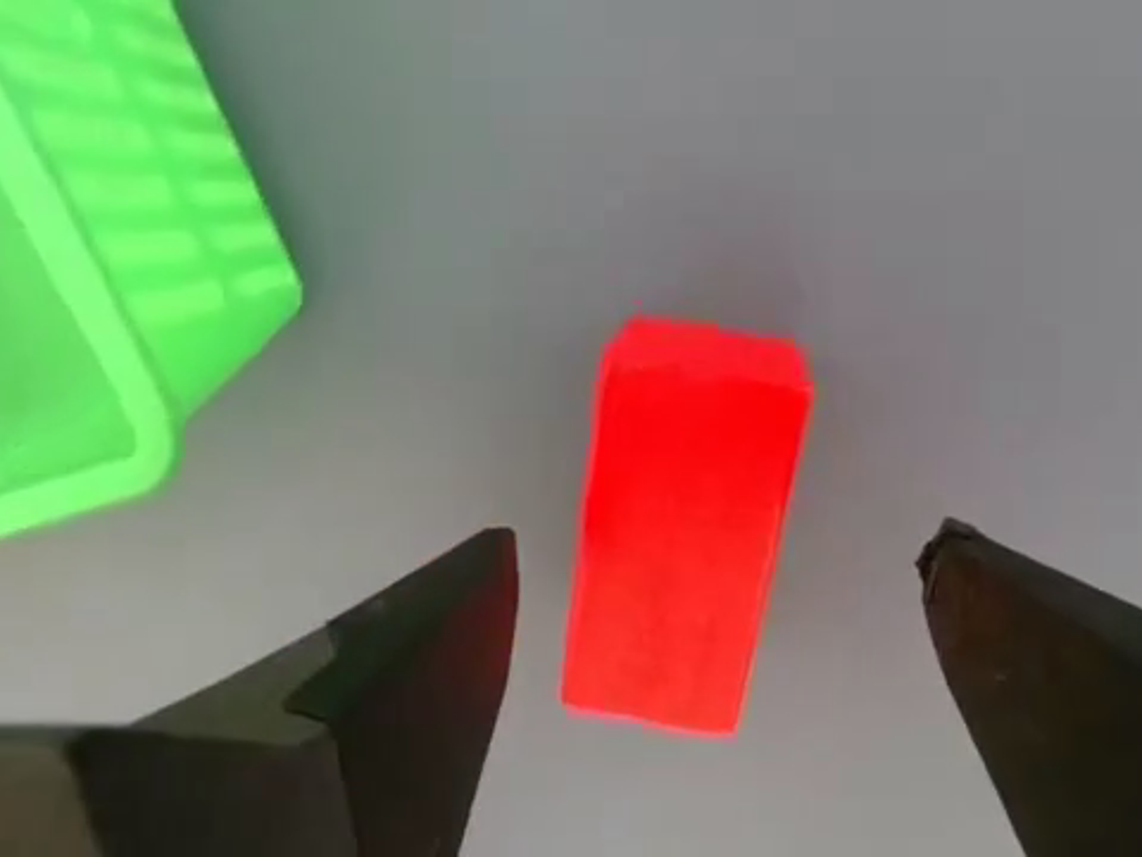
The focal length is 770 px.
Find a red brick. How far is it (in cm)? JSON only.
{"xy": [686, 524], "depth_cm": 12.0}
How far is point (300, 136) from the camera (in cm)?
13.5
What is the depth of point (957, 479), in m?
0.144
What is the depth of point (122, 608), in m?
0.175
